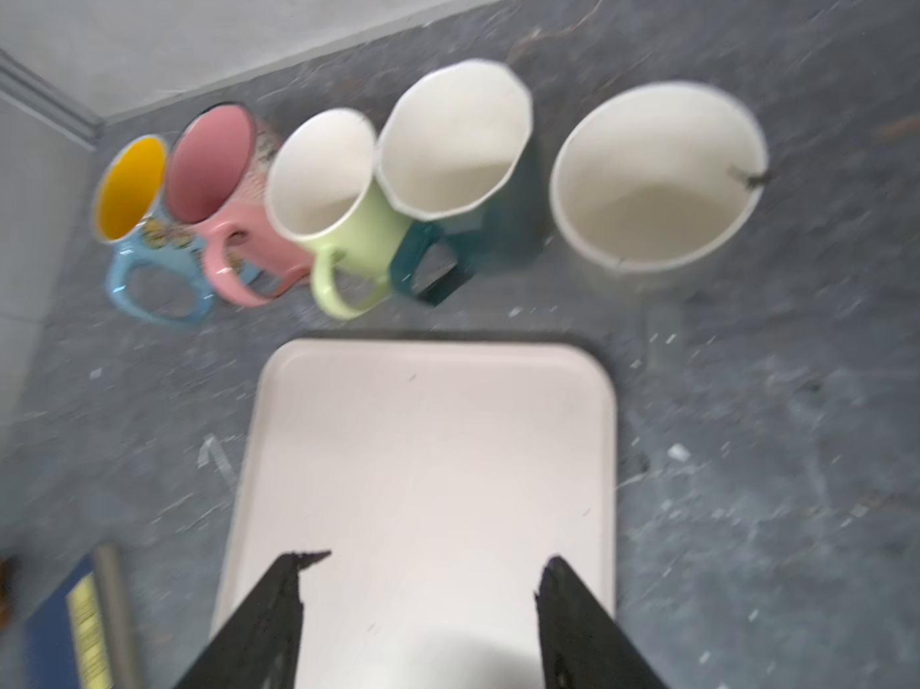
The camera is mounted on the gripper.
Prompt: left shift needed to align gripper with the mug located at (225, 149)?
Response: yes

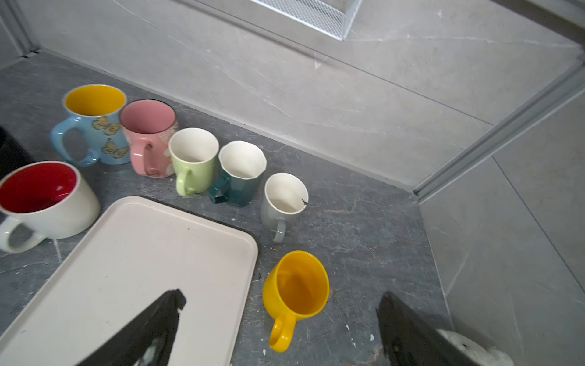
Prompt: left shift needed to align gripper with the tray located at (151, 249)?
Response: yes

